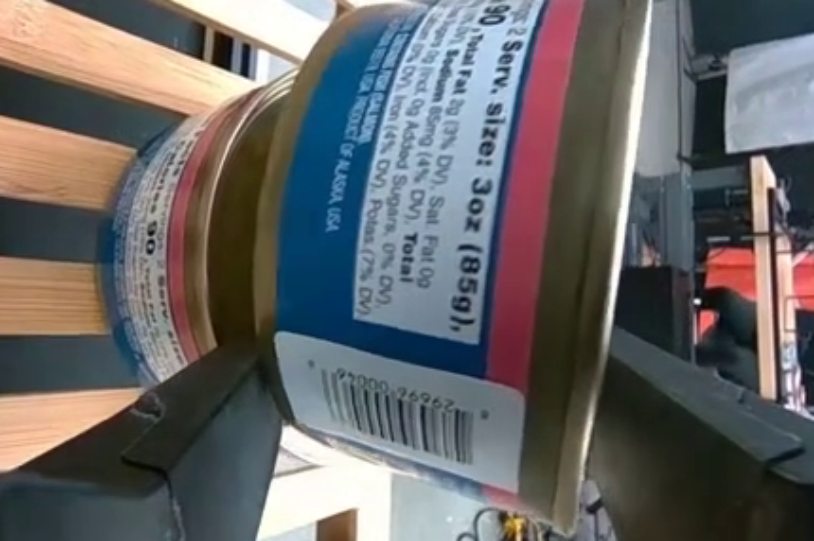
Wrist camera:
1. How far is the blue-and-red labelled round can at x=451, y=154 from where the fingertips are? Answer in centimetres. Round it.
4 cm
